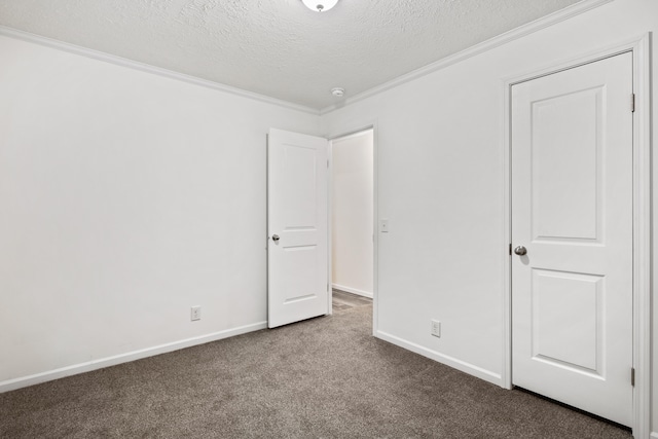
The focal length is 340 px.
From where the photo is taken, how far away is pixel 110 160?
102 inches

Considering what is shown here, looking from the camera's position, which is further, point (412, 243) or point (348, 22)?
point (412, 243)

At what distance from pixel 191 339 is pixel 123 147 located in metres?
1.73

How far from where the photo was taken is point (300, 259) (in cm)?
364

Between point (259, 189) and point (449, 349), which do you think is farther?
point (259, 189)

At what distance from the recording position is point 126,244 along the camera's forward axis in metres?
2.67

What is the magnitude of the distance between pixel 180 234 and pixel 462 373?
2538 mm

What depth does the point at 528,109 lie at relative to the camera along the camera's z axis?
7.06 feet

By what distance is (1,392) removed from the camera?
222 cm

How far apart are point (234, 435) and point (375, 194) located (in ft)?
7.24

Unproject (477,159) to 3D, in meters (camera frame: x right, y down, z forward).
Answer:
(1.08, -0.43, 2.43)

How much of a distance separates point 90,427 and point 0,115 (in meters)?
2.04

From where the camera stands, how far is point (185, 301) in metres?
2.99

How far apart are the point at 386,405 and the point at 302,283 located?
177 cm

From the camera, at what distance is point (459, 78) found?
2.56 m

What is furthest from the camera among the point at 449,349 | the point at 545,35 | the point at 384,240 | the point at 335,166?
the point at 335,166

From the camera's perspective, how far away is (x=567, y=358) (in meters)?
2.01

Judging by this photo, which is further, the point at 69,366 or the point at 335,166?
the point at 335,166

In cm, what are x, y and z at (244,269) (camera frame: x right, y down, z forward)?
(-85, 50, 335)

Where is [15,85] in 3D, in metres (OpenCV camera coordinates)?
(-2.10, -0.90, 2.26)

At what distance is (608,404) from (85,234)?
3528mm

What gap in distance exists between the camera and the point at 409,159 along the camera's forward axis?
2908 mm

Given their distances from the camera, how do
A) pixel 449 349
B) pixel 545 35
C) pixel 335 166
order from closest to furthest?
1. pixel 545 35
2. pixel 449 349
3. pixel 335 166
